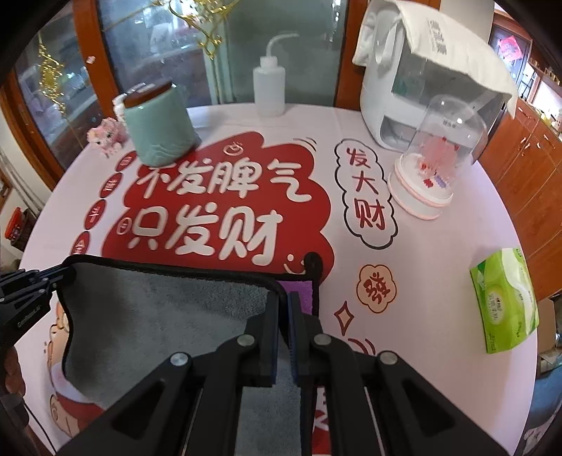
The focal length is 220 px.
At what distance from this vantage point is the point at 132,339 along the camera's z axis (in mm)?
157

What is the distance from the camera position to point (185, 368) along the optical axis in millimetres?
60

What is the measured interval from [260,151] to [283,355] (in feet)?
0.981

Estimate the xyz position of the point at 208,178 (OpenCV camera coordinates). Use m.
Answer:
(-0.109, -0.094, 0.296)

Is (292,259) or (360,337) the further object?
(292,259)

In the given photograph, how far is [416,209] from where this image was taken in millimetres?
254

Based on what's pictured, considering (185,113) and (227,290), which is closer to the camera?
(227,290)

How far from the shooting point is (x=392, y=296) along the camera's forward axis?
21.2cm

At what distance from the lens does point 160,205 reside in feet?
0.894

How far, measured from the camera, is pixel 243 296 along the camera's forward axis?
136mm

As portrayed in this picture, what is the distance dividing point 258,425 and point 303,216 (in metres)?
0.227

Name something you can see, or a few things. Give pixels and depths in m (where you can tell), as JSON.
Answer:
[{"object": "green tissue pack", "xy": [506, 298]}, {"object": "grey cloth", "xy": [158, 315], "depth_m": 0.155}, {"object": "purple underside", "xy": [299, 291]}, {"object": "white appliance", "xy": [415, 81], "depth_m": 0.211}, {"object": "clear dome", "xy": [436, 164]}]

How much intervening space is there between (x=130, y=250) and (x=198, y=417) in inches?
10.57

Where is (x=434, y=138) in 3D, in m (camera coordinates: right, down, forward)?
(0.189, -0.128, 0.194)

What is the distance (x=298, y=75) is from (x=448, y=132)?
37.9cm

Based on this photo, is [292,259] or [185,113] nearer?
[292,259]

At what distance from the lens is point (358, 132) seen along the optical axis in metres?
0.365

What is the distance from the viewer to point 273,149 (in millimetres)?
328
